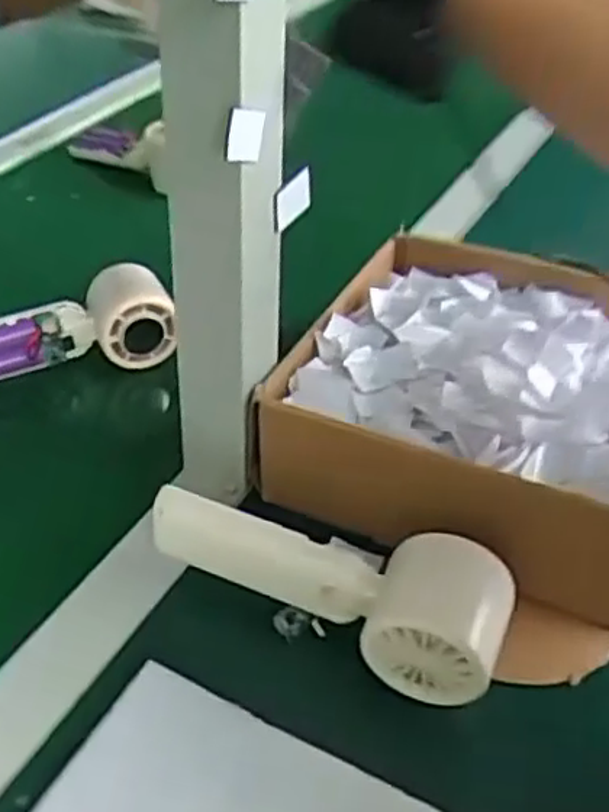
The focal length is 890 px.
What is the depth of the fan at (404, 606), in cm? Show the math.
Endpoints: (151, 515), (507, 630)
Physical span: about 17.4 cm
Span in the image = sqrt((507 - 151)^2 + (630 - 515)^2) = 374 px
Distance from the camera = focal length * physical span / span in the image = 890 * 17.4 / 374 = 41.4 cm
